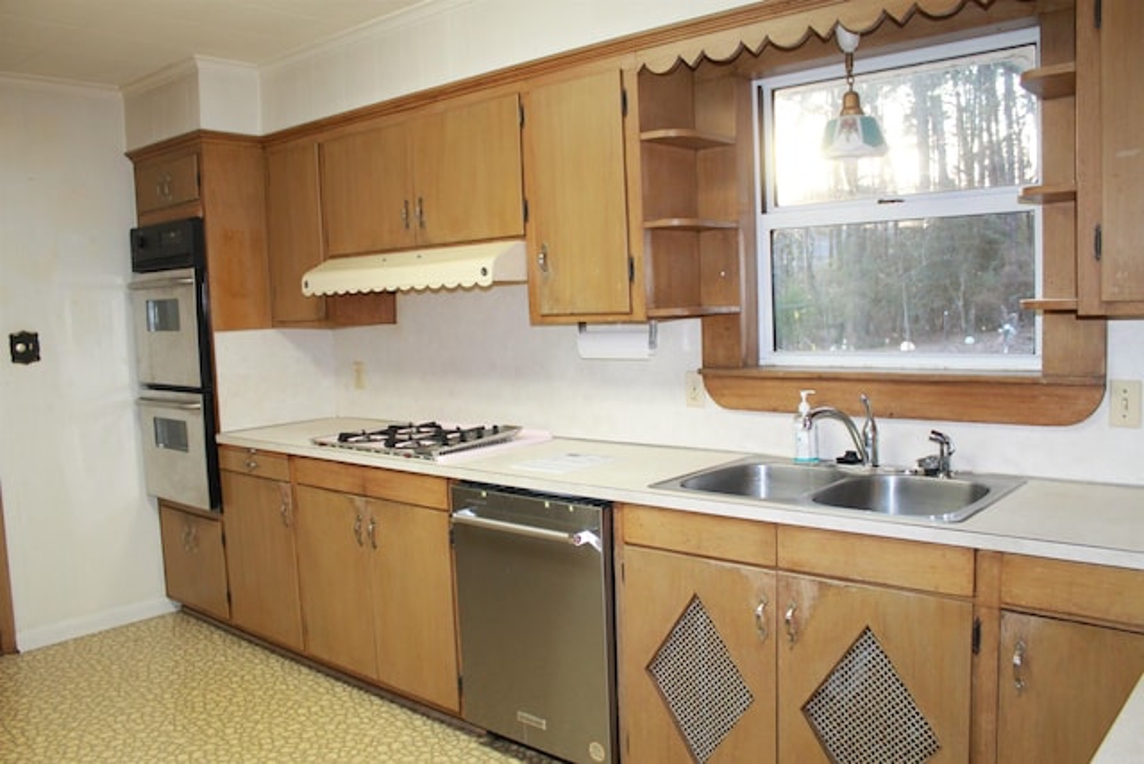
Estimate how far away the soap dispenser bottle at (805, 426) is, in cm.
280.3
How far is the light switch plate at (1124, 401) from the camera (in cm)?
233.0
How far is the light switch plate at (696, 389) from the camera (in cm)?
312.7
